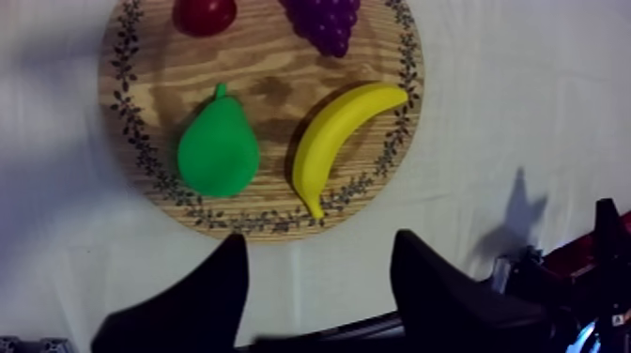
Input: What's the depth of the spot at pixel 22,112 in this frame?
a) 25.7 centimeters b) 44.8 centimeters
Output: a)
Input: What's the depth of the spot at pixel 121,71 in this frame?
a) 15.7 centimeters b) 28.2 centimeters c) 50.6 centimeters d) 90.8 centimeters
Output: b)
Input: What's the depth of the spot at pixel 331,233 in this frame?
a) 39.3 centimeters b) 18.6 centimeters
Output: a)
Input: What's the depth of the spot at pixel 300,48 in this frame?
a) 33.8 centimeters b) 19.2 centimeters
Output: a)
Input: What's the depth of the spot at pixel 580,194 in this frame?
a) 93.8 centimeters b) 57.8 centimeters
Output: b)
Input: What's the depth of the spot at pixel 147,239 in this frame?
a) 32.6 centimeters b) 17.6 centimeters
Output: a)
